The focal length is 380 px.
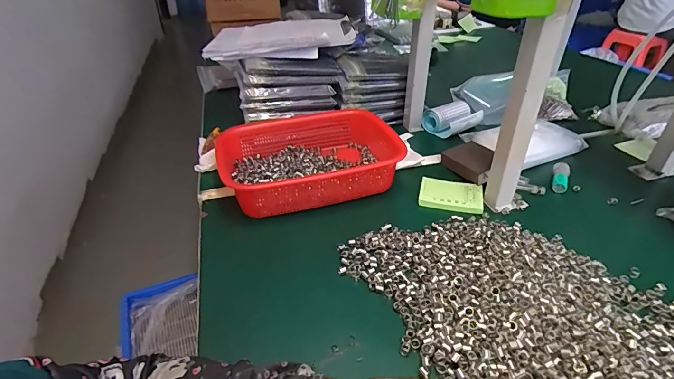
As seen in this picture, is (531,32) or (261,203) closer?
(531,32)

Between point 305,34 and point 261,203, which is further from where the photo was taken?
point 305,34

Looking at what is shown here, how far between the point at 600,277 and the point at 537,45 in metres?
0.29

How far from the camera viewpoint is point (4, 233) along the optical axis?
177.5 cm

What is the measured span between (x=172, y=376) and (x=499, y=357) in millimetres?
302

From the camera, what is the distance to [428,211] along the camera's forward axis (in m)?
0.59

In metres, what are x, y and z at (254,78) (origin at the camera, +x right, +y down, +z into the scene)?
(-0.159, -0.213, 0.729)

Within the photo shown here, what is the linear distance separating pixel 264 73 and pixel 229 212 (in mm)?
295

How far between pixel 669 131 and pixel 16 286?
2.46 m

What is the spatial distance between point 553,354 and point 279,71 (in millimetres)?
635

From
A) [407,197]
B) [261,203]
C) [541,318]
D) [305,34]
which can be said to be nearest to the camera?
[541,318]

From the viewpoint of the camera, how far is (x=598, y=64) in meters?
1.69

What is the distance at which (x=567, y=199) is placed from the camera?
0.62 meters

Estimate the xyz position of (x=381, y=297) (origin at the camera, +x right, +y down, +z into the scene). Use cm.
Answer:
(5.3, 12.7, 44.7)

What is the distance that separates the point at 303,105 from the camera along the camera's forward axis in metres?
0.78

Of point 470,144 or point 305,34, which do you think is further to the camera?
point 305,34

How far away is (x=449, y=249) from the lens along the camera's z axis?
1.629 ft

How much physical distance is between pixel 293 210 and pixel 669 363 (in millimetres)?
465

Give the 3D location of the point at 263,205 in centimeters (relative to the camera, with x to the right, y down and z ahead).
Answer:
(-10.8, 2.4, 55.6)

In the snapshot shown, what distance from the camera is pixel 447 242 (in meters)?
0.51

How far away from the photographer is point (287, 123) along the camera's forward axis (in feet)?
2.29

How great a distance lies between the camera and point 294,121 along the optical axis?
0.70 meters

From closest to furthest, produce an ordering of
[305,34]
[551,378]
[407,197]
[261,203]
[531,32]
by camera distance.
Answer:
[551,378] → [531,32] → [261,203] → [407,197] → [305,34]
